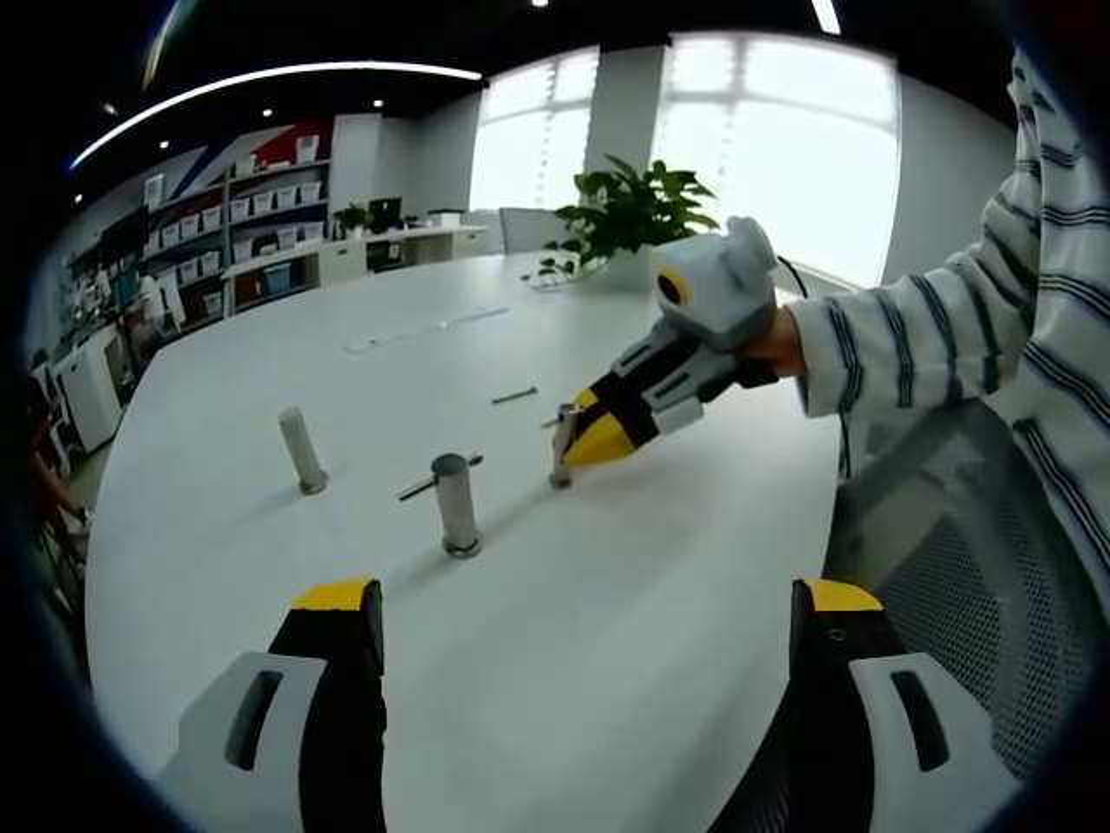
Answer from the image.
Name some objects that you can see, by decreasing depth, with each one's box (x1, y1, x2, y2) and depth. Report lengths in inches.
1. white storage bin: [298, 182, 321, 203]; 121.5 in
2. green potted plant: [335, 203, 371, 239]; 94.6 in
3. green potted plant: [539, 156, 718, 290]; 31.6 in

